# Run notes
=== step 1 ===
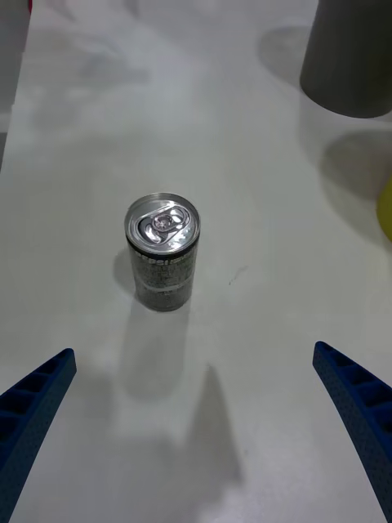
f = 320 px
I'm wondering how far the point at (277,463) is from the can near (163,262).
170 mm
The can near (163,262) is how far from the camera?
211 mm
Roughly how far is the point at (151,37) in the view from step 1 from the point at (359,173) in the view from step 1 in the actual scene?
411 mm
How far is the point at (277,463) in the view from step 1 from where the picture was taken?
233 mm
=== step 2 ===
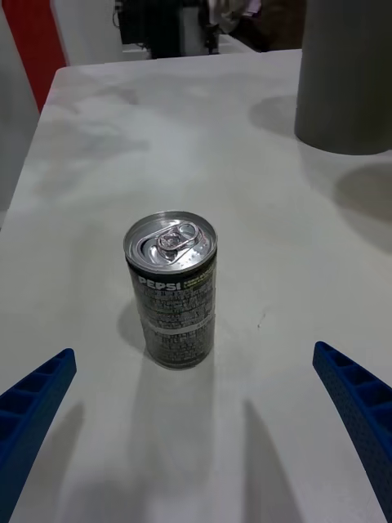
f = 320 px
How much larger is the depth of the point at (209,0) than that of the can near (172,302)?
1920 mm
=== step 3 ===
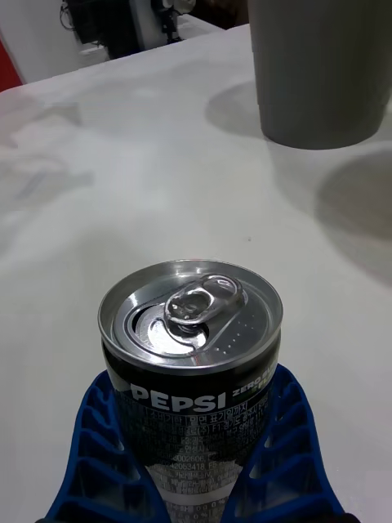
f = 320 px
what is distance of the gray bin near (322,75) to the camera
327 mm
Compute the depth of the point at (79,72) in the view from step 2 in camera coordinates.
813 mm
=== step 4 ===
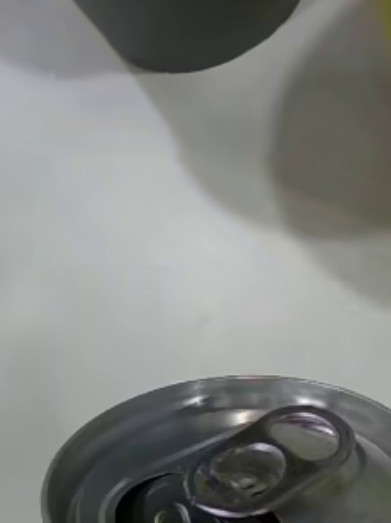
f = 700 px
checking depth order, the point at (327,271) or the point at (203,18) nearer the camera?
the point at (327,271)
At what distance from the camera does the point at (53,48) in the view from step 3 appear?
2181 mm
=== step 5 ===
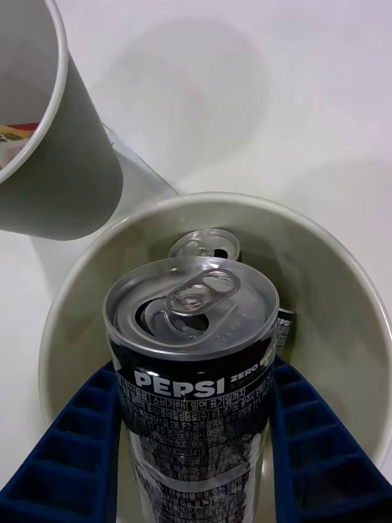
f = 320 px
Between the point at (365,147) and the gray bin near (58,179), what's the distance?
381 mm
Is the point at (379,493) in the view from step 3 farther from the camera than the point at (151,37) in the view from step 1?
no
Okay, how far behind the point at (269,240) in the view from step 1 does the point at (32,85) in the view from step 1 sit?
106 mm
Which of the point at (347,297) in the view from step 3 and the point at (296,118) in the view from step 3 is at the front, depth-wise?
the point at (347,297) in the view from step 3
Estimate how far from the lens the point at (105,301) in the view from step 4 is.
419 mm
